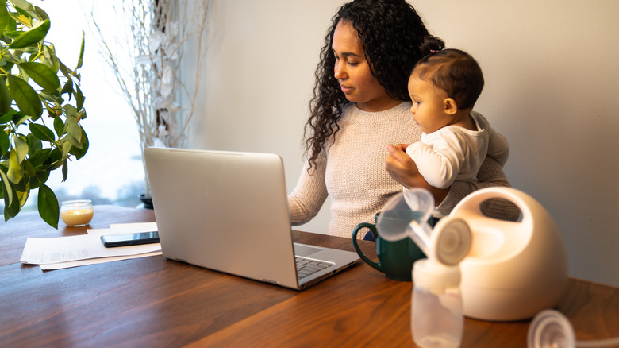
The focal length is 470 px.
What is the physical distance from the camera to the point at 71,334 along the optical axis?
2.14ft

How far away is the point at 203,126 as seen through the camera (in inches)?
120

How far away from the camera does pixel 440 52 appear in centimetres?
117

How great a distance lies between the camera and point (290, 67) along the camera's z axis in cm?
247

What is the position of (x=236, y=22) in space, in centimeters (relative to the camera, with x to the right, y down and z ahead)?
(-42, -87, 273)

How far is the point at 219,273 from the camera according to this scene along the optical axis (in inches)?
36.1

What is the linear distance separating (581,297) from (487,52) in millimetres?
1211

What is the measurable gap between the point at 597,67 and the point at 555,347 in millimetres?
1305

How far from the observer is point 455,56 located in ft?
3.73

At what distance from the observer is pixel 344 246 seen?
3.62 ft

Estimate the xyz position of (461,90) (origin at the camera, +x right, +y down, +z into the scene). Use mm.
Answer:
(361, -199, 1127)

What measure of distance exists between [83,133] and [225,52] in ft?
6.64

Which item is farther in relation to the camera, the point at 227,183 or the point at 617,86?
the point at 617,86

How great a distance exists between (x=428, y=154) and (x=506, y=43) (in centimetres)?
85

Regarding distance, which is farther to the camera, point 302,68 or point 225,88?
point 225,88

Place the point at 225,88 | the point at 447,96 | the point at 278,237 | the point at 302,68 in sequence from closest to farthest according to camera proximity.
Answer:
1. the point at 278,237
2. the point at 447,96
3. the point at 302,68
4. the point at 225,88

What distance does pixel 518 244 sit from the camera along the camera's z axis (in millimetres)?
631

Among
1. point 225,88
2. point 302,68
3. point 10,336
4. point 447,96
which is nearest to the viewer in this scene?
point 10,336

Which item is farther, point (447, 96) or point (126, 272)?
point (447, 96)

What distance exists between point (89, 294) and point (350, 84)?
0.99 metres

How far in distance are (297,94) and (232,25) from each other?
0.67 m

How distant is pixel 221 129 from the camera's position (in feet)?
9.59

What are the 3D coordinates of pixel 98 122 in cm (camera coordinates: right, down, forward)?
(-122, -29, 273)
